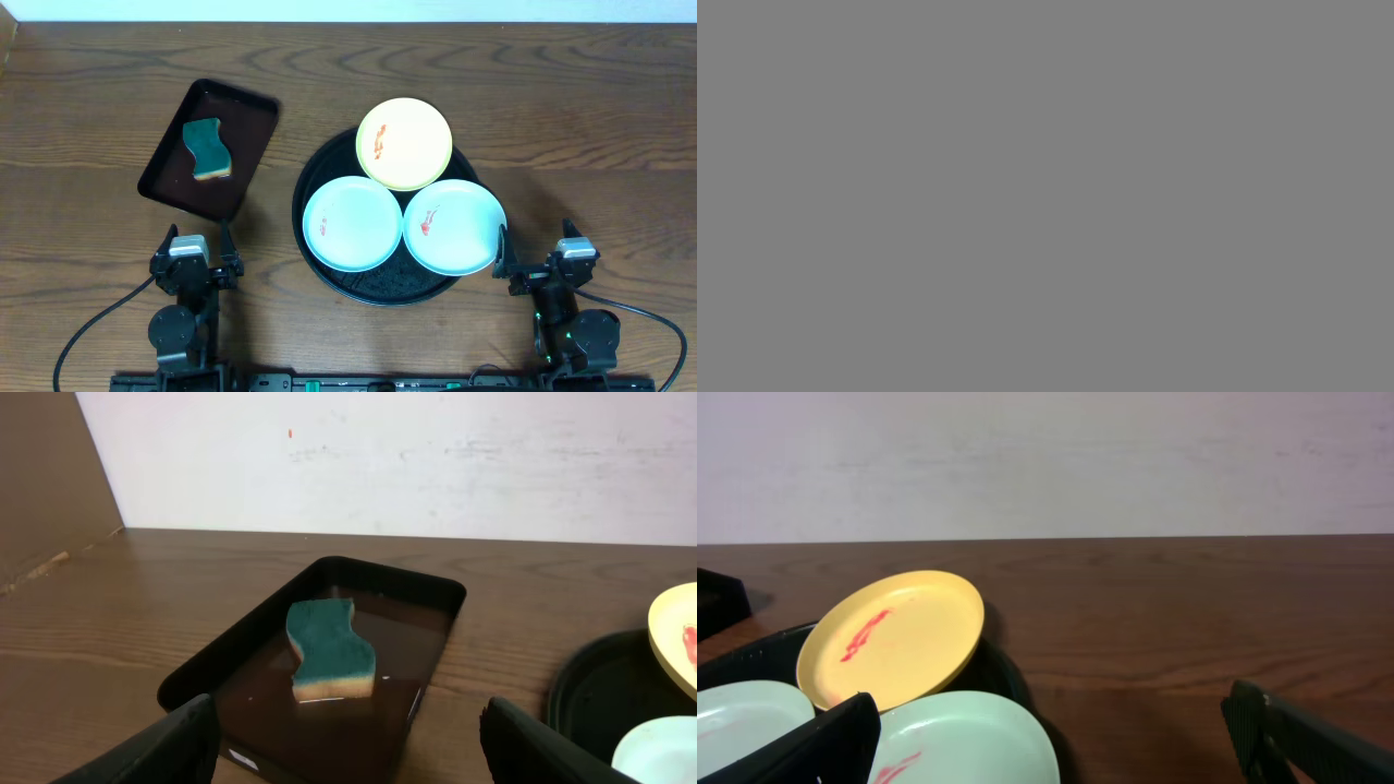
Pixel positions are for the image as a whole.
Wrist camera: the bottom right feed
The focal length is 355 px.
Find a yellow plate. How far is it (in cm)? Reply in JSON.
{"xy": [893, 637], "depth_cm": 36.0}
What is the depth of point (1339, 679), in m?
0.308
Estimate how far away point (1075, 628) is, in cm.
39.8
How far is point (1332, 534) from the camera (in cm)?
56.1
